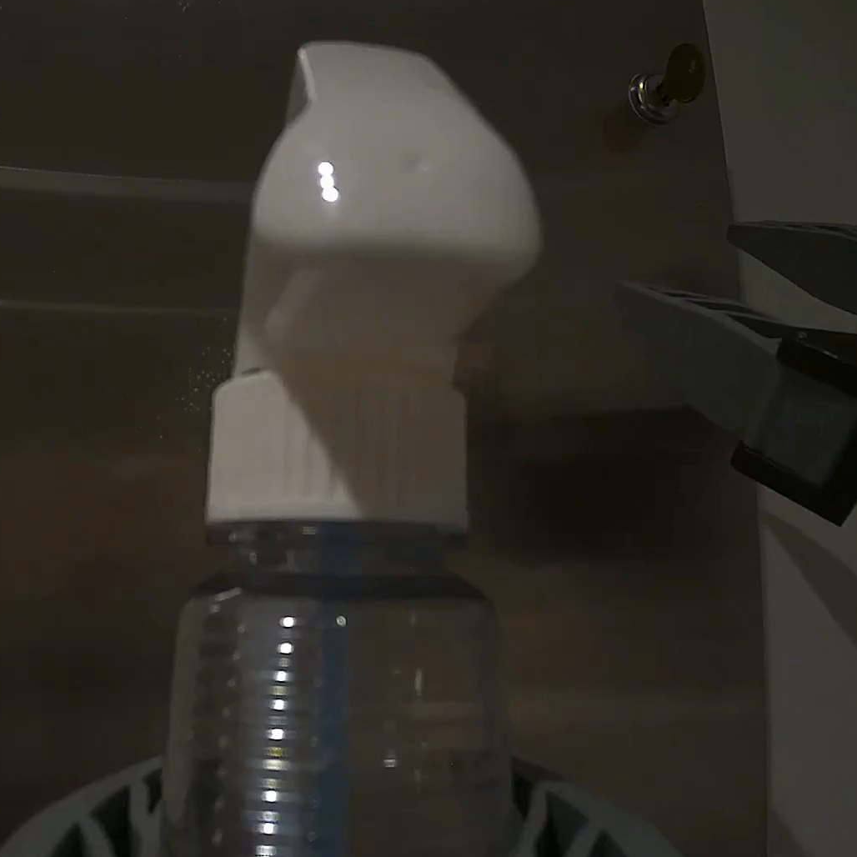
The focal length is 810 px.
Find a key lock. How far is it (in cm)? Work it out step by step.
Pixel: (662, 93)
Edges: (634, 112), (705, 58)
Size in pixels = sqrt((705 - 634)**2 + (112 - 58)**2) = 89 px
Physical size ~ 3.1 cm
Depth = focal length * physical size / size in pixels = 810 * 3.1 / 89 = 28.2 cm
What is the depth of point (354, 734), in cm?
9.2
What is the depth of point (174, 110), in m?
0.252
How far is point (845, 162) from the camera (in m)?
0.394
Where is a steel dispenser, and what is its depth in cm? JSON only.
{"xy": [45, 283], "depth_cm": 24.1}
